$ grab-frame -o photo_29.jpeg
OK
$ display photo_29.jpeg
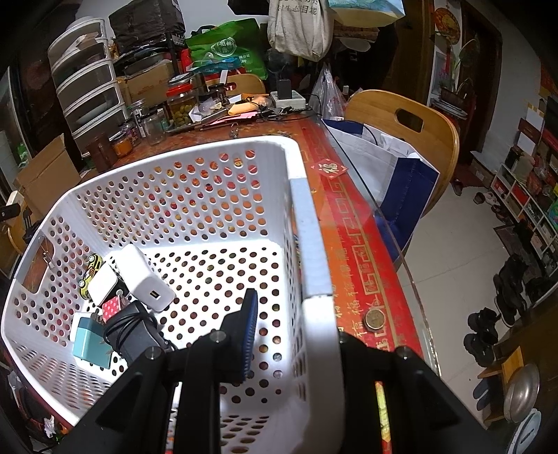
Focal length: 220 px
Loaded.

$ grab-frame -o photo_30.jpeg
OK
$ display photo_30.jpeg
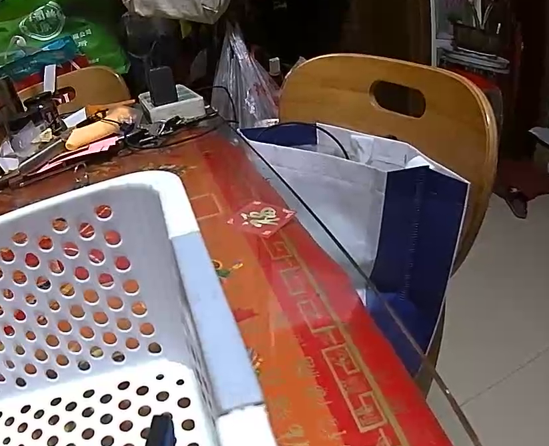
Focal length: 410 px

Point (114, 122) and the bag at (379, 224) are 0.433 m apart.
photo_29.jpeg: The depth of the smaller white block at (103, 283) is 0.179 m.
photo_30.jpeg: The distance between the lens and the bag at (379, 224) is 0.509 m.
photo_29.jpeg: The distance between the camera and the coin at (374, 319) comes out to 0.177 m.
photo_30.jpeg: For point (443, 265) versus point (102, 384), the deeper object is point (443, 265).
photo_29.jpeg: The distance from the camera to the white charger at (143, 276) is 0.156 m.
